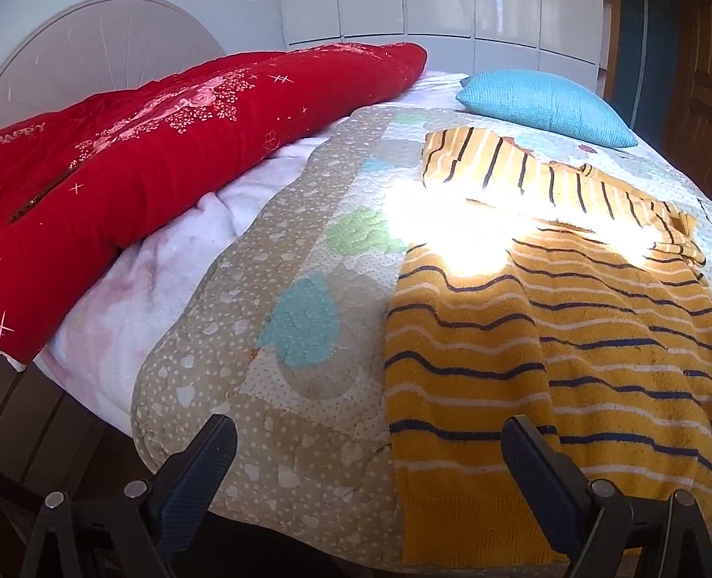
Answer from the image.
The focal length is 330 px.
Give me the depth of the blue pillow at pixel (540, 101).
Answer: It's roughly 558 mm from the lens.
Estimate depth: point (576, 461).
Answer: Looks like 142 mm.
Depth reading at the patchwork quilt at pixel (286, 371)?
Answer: 215 mm or so.
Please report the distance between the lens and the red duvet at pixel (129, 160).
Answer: Looks like 330 mm.
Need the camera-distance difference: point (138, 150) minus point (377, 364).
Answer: Something like 129 mm.
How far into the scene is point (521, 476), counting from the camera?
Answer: Approximately 83 mm.
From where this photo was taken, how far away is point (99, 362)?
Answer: Depth: 246 mm.
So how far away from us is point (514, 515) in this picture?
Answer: Maybe 128 mm.
